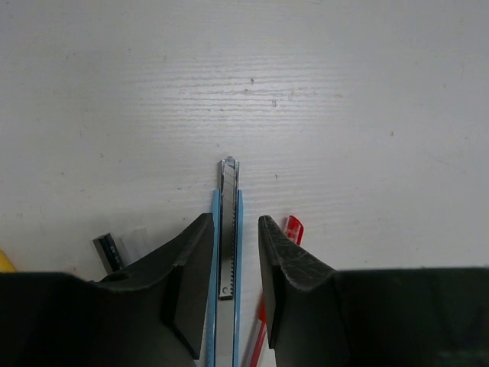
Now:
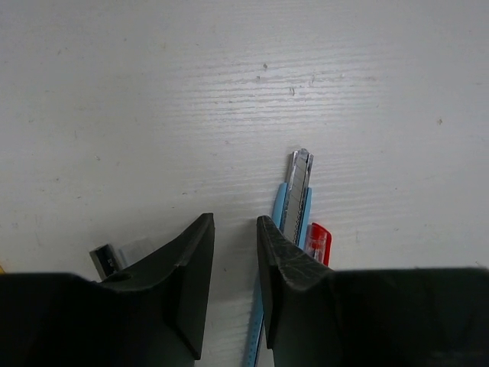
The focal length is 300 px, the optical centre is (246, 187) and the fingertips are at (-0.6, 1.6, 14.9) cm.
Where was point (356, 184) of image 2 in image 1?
[324, 184]
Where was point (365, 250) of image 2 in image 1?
[331, 239]
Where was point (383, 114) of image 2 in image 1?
[348, 126]
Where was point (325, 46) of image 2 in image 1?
[302, 66]
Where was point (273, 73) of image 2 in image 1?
[259, 86]
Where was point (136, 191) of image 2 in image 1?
[136, 186]
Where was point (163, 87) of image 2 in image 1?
[163, 94]
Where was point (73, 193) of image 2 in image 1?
[77, 187]
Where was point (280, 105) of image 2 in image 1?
[264, 114]
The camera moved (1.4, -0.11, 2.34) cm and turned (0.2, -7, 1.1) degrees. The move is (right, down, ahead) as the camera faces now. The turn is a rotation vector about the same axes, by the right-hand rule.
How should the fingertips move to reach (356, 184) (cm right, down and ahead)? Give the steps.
Same point in image 1: (324, 184)
Lens distortion: small, but the point shifts too little to triangulate reliably
Depth: about 16.0 cm
Right of the camera = (x - centre x) * depth / focal length = (356 - 246) * 16.0 / 300 = 5.9 cm
Down from the camera = (y - centre y) * depth / focal length = (184 - 187) * 16.0 / 300 = -0.2 cm
Offset = (right, down, depth) - fingertips = (5.9, -0.2, 16.0) - (-0.6, 1.6, 14.9) = (6.5, -1.8, 1.1) cm
Between the fingers? no
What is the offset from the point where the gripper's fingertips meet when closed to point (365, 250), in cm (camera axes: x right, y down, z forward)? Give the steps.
Same point in image 1: (331, 239)
Lens distortion: small
Without the rotation = (331, 239) rotated by (-0.2, 7, -1.1) degrees = (373, 240)
Disparity in y = 240 - 250 = -10 px
Pixels from centre = 240 - 187 = 53 px
Depth = (focal length * move down - pixels from centre * move ahead) / disparity = (300 * (-0.11) - 53 * 2.34) / (-10) = (-33 - 124.02) / (-10) = -157.02 / (-10) = 15.7 cm
Right of the camera = (x - centre x) * depth / focal length = (365 - 246) * 15.7 / 300 = 6.2 cm
Down from the camera = (y - centre y) * depth / focal length = (250 - 187) * 15.7 / 300 = 3.3 cm
Offset = (right, down, depth) - fingertips = (6.2, 3.3, 15.7) - (-0.6, 1.6, 14.9) = (6.8, 1.7, 0.8) cm
Between the fingers? no
